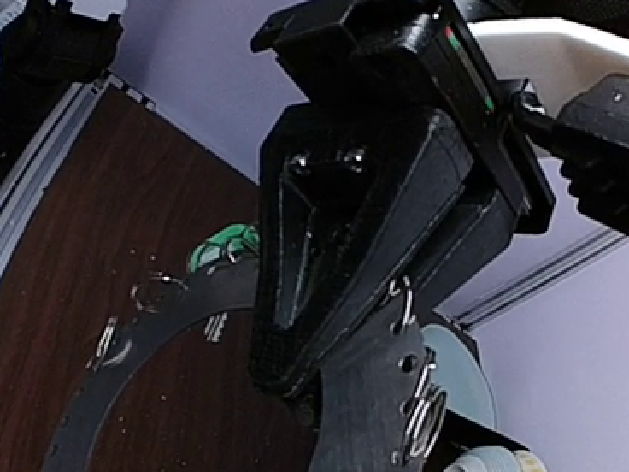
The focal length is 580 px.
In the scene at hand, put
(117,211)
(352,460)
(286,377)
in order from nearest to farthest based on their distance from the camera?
(352,460) < (286,377) < (117,211)

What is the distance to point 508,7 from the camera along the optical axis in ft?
0.568

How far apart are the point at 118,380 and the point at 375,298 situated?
9.7 cm

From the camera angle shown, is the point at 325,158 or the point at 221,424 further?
the point at 221,424

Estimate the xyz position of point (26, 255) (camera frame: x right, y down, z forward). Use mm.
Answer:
(-240, 12, 444)

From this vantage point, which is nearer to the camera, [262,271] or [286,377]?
[286,377]

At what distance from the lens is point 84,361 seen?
43.4cm

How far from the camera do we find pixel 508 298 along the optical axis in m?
0.947

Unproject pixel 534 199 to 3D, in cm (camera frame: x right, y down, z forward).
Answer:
(7.3, -1.3, 18.3)

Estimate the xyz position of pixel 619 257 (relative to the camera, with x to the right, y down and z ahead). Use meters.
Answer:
(0.476, 0.027, 0.821)

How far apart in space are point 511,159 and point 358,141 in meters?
0.052

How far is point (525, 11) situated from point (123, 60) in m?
0.606

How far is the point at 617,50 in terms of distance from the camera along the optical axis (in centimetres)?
12.0

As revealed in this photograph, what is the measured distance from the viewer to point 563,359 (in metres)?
0.804

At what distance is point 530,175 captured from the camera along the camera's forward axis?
0.175 metres

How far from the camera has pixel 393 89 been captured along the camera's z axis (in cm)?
14.1

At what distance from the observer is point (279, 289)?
0.152m

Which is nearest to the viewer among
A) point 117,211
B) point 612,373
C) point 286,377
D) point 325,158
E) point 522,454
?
point 286,377

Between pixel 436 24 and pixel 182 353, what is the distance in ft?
1.423

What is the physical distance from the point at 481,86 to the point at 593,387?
0.734m

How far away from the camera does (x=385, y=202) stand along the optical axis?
13.8 centimetres

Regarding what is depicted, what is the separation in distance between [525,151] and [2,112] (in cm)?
46.6

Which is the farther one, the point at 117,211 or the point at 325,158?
the point at 117,211
